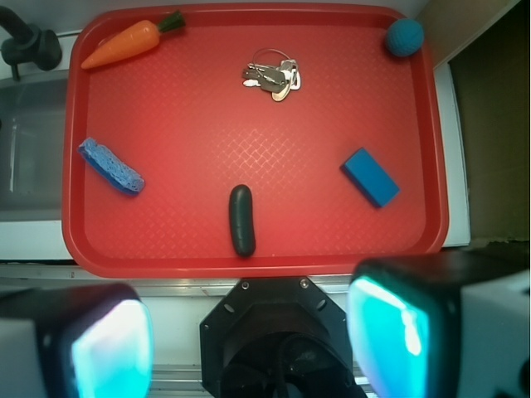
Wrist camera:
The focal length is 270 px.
In reality, the blue sponge at [110, 166] is two centimetres wide.
The smooth blue block at [371, 177] is approximately three centimetres in width.
The camera sees the keys at [272, 76] at a depth of thirty centimetres.
Side to side, the width of the teal ball at [404, 37] is about four centimetres.
The straight-line distance between the smooth blue block at [371, 177] and the teal ball at [404, 37] is sixteen centimetres.
The depth of the blue sponge at [110, 166] is twenty-seven centimetres.
